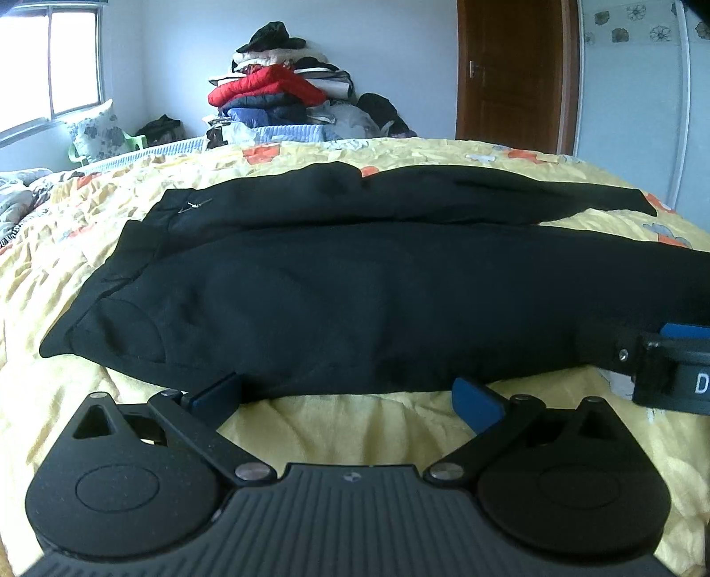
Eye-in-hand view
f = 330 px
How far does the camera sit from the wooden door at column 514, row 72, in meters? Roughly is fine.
That's 1.84m.
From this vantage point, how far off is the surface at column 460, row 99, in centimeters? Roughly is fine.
206cm.
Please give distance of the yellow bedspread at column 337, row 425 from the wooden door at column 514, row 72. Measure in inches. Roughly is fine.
Just about 109in.
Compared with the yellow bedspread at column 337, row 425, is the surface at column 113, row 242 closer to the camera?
nope
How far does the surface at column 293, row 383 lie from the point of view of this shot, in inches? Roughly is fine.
6in, roughly.
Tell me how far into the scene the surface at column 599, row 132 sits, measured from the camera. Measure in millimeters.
Looks like 981mm.
